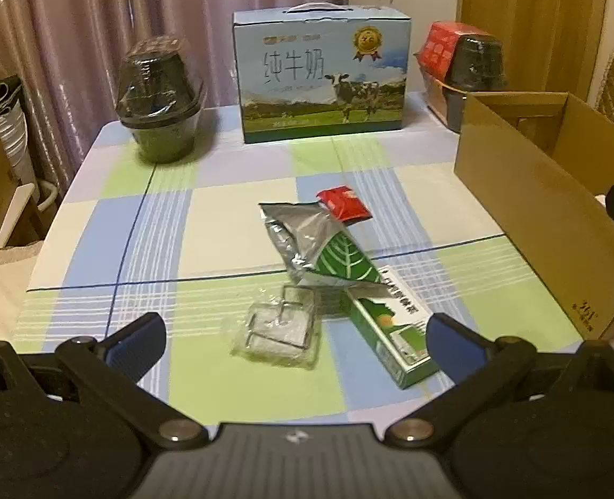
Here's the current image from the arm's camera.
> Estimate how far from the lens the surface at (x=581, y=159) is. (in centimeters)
~51.0 centimeters
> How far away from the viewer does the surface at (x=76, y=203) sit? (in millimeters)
~516 millimeters
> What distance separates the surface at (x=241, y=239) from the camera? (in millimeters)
~462 millimeters
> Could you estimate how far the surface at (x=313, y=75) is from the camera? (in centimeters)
~56.5 centimeters
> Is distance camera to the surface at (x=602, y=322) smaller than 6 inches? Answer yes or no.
no
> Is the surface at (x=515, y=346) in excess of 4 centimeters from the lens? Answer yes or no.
yes
